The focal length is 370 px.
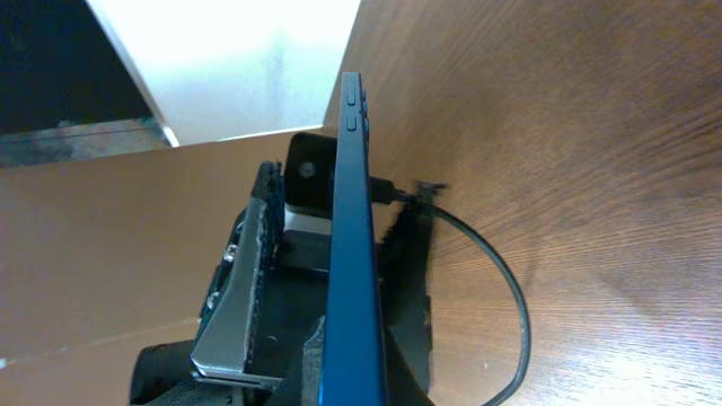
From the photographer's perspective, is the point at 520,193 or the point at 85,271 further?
the point at 85,271

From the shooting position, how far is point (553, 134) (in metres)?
0.273

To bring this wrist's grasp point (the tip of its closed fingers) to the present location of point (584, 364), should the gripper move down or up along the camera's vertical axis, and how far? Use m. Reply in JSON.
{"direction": "down", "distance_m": 0.091}

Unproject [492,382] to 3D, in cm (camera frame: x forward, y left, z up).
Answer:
(40.6, -15.0, -20.2)

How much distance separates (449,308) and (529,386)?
0.139 meters

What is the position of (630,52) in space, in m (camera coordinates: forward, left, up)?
(0.211, -0.159, 0.087)

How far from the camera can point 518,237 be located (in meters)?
0.329

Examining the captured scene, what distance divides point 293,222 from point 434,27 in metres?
0.305

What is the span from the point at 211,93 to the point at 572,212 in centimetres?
68.2

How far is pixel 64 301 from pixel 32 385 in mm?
163

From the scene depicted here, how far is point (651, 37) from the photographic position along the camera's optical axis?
20.0 centimetres

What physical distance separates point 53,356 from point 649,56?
3.386ft

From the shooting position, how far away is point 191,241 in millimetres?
846

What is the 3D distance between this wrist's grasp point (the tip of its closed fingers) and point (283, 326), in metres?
0.071

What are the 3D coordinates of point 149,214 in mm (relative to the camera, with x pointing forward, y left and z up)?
(844, 483, -30)

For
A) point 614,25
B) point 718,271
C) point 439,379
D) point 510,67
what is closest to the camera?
point 718,271

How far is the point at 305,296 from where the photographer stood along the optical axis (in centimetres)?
16.6

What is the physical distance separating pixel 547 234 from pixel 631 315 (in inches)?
3.11

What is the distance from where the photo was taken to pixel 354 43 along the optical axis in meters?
0.641

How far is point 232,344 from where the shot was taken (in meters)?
0.131

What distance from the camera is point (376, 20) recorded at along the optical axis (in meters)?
0.539

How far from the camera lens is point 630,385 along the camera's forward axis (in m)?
0.247

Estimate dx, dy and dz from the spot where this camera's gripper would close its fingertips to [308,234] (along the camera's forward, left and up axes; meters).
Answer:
(0.095, 0.025, 0.018)

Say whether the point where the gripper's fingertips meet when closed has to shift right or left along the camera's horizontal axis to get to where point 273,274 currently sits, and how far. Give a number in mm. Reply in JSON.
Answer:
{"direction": "left", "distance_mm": 40}

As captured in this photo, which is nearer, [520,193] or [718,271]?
[718,271]

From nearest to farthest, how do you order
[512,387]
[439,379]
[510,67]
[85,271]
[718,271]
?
[718,271] < [510,67] < [512,387] < [439,379] < [85,271]

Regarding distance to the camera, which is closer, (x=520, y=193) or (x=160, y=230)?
(x=520, y=193)
